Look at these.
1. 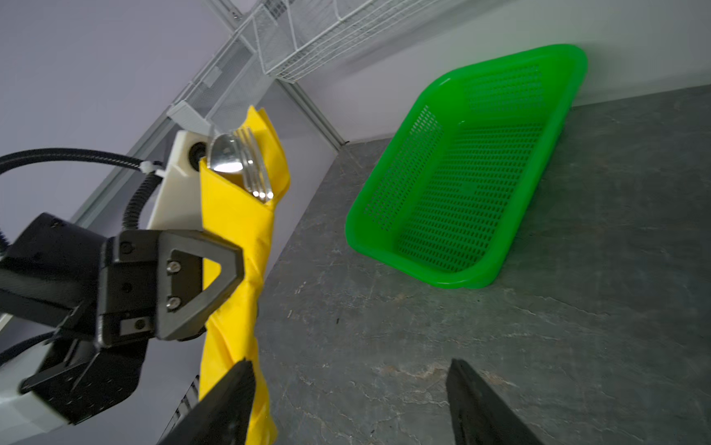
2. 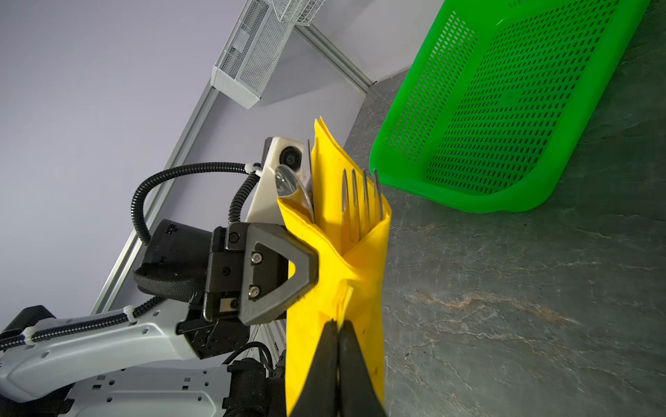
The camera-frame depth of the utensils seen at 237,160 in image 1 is 6 inches.
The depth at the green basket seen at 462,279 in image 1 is 12 inches.
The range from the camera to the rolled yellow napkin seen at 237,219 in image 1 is 6 inches.
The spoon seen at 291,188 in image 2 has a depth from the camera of 6 inches.
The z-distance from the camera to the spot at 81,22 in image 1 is 20 inches.
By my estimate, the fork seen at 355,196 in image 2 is 5 inches from the camera.
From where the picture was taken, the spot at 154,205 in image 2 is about 22 inches away.
